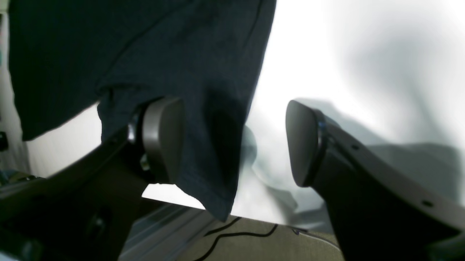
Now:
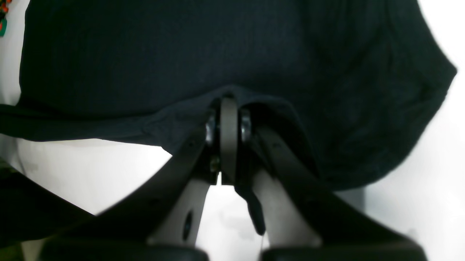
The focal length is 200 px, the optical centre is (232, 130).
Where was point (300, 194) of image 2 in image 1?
on the gripper
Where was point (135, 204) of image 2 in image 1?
on the gripper
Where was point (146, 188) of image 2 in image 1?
on the gripper
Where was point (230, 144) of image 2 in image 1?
moved
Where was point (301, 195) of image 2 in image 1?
on the gripper
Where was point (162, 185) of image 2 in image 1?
on the gripper
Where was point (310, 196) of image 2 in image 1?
on the gripper
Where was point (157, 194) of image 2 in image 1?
on the gripper
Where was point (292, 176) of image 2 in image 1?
on the gripper
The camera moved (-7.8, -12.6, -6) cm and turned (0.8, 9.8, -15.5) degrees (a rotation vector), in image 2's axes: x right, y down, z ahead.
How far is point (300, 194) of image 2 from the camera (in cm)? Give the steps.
In image 1: it moves with the camera, so can't triangulate
Depth ≈ 6.0 cm
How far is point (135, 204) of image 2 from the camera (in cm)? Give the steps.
In image 1: it moves with the camera, so can't triangulate
Depth ≈ 5.6 cm
